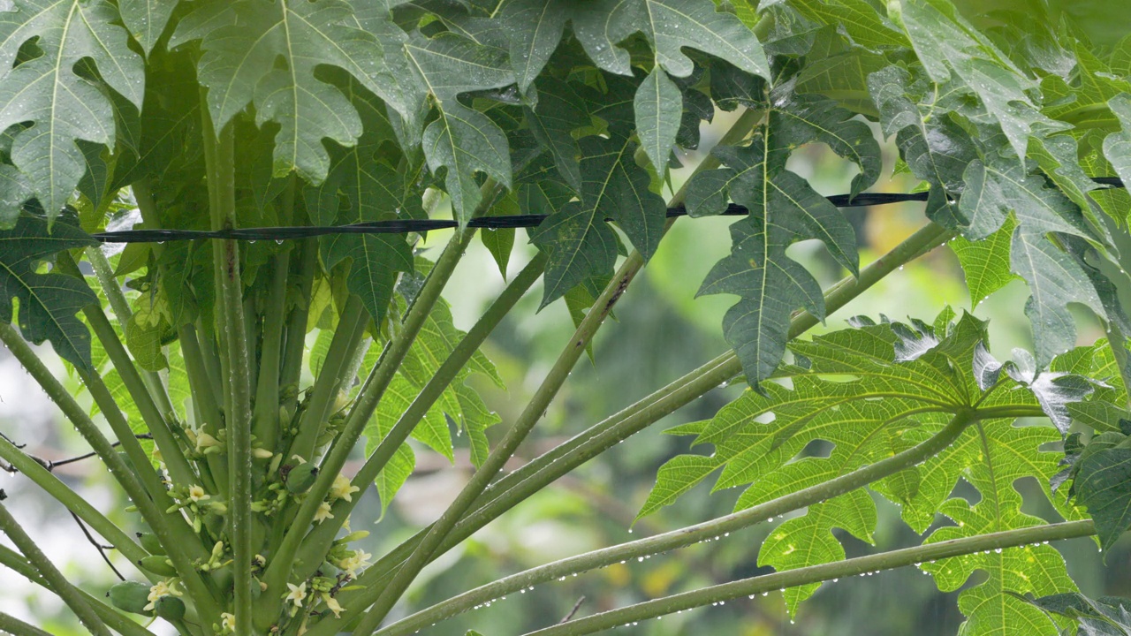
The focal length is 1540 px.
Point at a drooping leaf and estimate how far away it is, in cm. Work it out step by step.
Pixel: (779, 223)
Opposite edges: (747, 379), (811, 96)
Span in pixels = √((811 − 747)² + (379 − 96)²) = 290 px
Real span ≈ 30.2 cm
Depth = focal length × real span ÷ span in pixels = 1540 × 30.2 ÷ 290 = 160.4 cm
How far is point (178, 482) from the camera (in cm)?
185.8
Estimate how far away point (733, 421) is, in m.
2.164
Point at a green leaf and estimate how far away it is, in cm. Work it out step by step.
Pixel: (366, 206)
Opposite edges: (356, 84), (375, 319)
Span in pixels = √((375 − 356)² + (319 − 84)²) = 236 px
Real span ≈ 26.0 cm
Depth = focal length × real span ÷ span in pixels = 1540 × 26.0 ÷ 236 = 169.7 cm
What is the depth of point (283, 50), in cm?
145.7
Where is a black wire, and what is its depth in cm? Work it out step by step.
Pixel: (448, 224)
Opposite edges: (100, 240), (1121, 185)
Span in pixels = √((1121 − 100)² + (240 − 185)²) = 1022 px
Real span ≈ 112.8 cm
Depth = focal length × real span ÷ span in pixels = 1540 × 112.8 ÷ 1022 = 170.0 cm
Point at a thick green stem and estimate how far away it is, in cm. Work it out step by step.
Pixel: (637, 419)
Opposite edges: (311, 632), (945, 229)
Span in pixels = √((945 − 311)² + (632 − 229)²) = 751 px
Real span ≈ 92.3 cm
Depth = focal length × real span ÷ span in pixels = 1540 × 92.3 ÷ 751 = 189.3 cm
